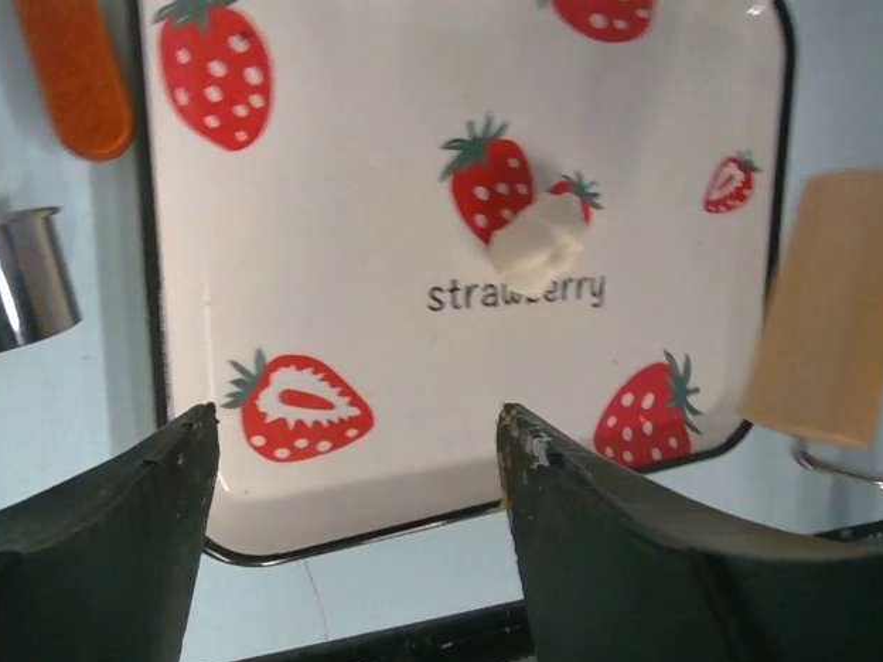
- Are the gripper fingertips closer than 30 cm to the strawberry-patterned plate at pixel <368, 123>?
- yes
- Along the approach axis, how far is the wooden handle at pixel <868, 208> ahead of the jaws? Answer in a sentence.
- In the gripper's forward direction, the gap from the tips to the wooden handle at pixel <868, 208> measures 8.8 cm.
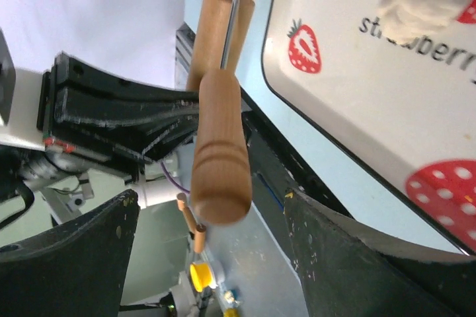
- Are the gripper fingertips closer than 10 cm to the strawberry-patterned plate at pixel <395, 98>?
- no
